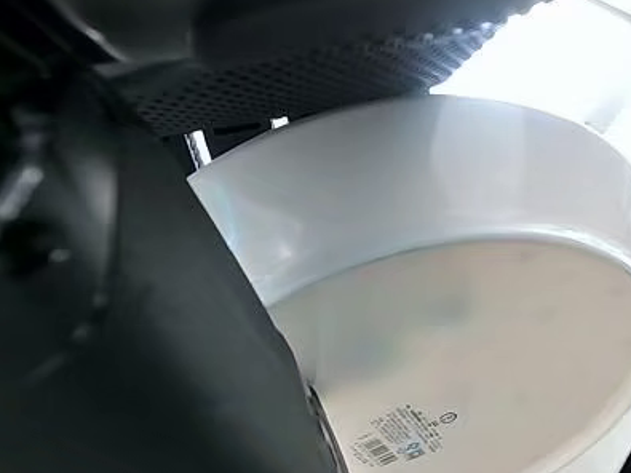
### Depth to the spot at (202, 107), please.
3.1 inches

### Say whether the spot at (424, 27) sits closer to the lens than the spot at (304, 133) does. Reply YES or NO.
YES

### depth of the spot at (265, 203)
3.5 inches

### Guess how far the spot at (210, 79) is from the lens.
2.7 inches

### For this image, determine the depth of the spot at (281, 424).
2.7 inches

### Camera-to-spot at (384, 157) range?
3.4 inches

